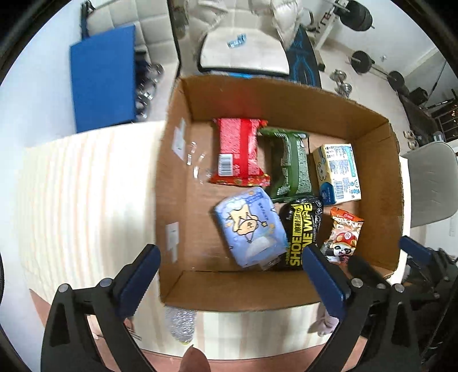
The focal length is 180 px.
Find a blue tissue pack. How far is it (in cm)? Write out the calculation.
Pixel: (255, 235)
Edge pixels: (237, 194), (266, 262)
Size in pixels = √((266 − 237)² + (262 − 194)²) = 74 px
Actual size ≈ 8.9 cm
Depth = focal length × actual size ÷ size in pixels = 180 × 8.9 ÷ 74 = 21.6 cm
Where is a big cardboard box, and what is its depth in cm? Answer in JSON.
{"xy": [199, 278], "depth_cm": 20.0}
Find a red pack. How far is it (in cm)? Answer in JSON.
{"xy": [239, 168], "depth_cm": 20.7}
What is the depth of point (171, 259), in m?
0.17
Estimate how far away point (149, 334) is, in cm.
21.1
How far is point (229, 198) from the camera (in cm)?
20.9
